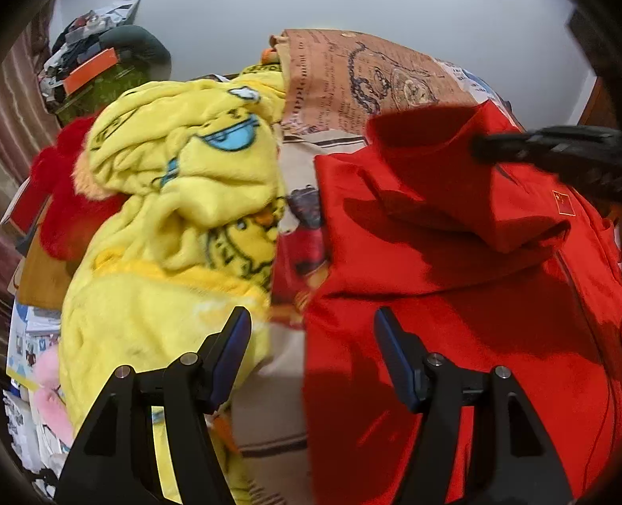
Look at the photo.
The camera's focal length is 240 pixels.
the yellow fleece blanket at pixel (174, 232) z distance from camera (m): 0.15
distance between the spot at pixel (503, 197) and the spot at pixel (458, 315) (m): 0.15
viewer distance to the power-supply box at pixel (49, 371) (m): No power-supply box in this image
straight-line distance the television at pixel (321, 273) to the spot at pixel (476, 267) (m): Not found
